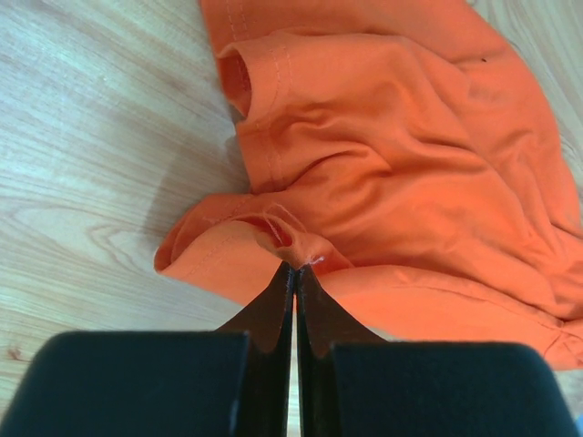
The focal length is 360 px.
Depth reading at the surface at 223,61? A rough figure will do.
157 millimeters
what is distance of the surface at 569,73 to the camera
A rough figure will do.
264 millimeters
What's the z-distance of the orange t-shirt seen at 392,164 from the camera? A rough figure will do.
217 millimeters
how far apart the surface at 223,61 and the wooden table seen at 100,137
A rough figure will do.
65 millimeters
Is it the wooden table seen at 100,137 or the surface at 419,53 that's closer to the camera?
The wooden table seen at 100,137
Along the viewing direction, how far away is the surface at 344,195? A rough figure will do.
208 millimeters
